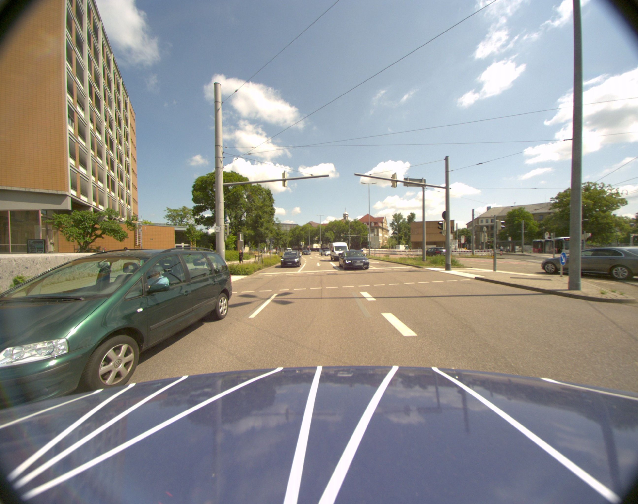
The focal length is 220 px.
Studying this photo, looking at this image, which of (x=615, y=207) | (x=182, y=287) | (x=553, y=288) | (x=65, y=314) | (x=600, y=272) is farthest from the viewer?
(x=615, y=207)

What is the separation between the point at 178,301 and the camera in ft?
12.5

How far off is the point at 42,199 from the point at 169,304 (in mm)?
33221

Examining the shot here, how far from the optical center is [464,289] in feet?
29.1

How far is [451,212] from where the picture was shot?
14086 mm

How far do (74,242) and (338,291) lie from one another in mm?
28974

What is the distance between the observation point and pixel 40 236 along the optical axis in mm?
25411

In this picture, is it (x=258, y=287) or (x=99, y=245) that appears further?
(x=99, y=245)

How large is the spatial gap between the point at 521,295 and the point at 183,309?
32.0 feet

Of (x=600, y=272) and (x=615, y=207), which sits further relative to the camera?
(x=615, y=207)

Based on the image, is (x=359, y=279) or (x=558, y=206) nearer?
(x=359, y=279)

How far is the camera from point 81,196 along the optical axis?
27.3 m

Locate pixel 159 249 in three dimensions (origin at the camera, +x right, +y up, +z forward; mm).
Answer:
(-22792, 702, 31698)

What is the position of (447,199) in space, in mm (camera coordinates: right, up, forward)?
(7992, 3426, 14114)

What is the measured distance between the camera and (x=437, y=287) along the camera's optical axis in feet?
31.1

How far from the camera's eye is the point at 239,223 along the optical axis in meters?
52.9

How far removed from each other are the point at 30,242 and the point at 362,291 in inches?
1496

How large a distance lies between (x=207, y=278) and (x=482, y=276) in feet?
44.2

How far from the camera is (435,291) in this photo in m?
8.57

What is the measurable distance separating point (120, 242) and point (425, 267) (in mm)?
36290

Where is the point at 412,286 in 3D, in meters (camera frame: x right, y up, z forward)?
(4.00, -1.41, 9.76)

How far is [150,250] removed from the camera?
102 ft

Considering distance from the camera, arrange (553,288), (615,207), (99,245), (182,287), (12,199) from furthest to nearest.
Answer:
(615,207) → (99,245) → (12,199) → (553,288) → (182,287)
